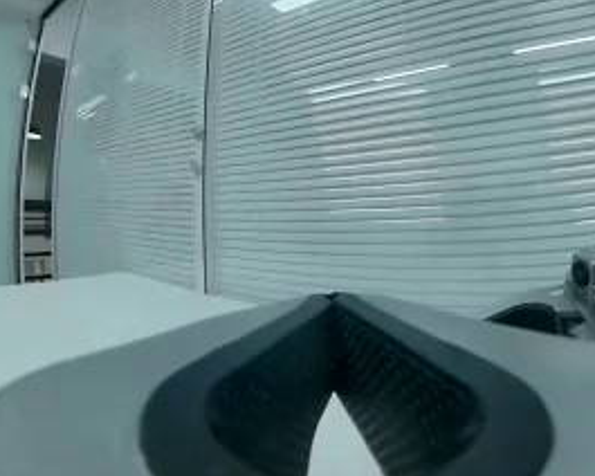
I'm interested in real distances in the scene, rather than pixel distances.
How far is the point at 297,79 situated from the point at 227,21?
33.2cm

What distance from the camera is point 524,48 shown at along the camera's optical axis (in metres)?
0.453

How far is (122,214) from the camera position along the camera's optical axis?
1.150 m

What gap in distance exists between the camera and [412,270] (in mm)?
636

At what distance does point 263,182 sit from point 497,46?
58.8 centimetres

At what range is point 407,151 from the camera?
607mm

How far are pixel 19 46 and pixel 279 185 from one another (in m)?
2.664

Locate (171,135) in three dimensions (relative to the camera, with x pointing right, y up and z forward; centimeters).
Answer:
(-38.8, 29.4, 96.3)

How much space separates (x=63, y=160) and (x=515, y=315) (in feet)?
6.026

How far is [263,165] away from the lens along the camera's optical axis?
0.793 meters

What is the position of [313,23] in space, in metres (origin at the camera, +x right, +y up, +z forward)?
(0.031, 0.497, 0.674)

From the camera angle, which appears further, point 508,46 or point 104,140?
point 104,140

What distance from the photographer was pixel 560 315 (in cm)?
19.3

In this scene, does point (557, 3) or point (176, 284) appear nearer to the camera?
point (557, 3)

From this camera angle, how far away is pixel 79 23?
1431mm

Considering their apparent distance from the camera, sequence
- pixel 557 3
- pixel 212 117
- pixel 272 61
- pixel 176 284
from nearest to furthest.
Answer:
pixel 557 3 → pixel 272 61 → pixel 212 117 → pixel 176 284

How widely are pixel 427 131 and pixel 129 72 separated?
1.121 m

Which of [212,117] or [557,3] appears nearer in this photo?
[557,3]

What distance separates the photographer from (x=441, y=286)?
60.9cm

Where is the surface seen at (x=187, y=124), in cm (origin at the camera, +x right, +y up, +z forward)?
(-32.5, 31.4, 91.4)

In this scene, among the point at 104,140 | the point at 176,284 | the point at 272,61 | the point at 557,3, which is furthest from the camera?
the point at 104,140

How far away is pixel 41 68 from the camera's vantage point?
2075 millimetres

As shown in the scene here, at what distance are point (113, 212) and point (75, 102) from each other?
709 mm
